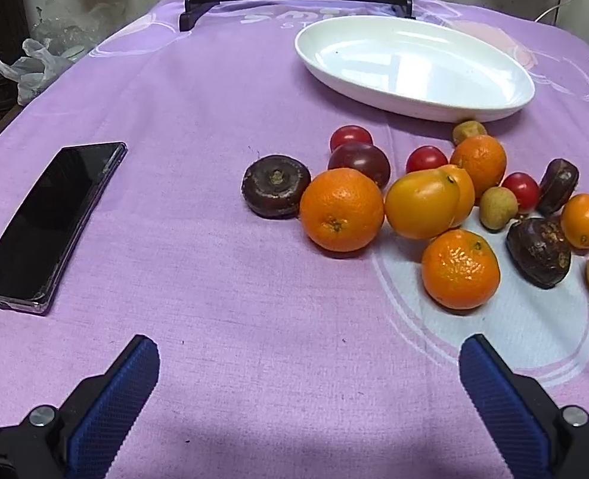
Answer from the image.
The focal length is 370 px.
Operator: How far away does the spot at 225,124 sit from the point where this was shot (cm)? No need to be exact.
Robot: It's about 29 cm away.
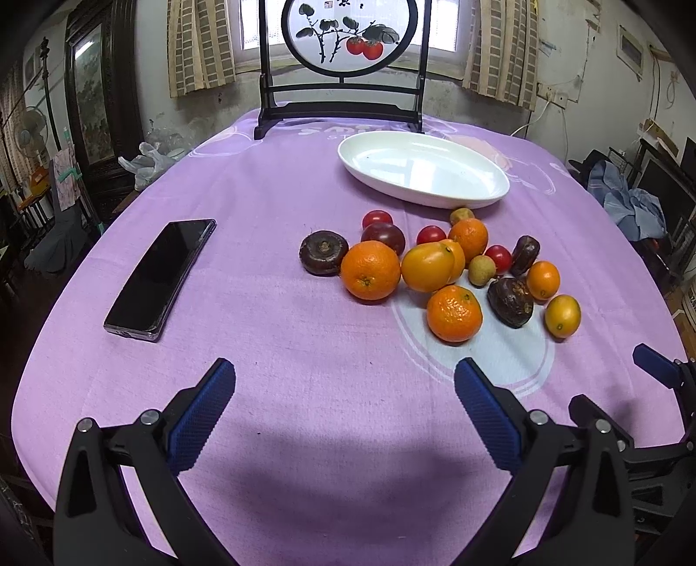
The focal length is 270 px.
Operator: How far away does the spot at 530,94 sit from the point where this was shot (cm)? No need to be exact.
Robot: It's about 67 cm away.
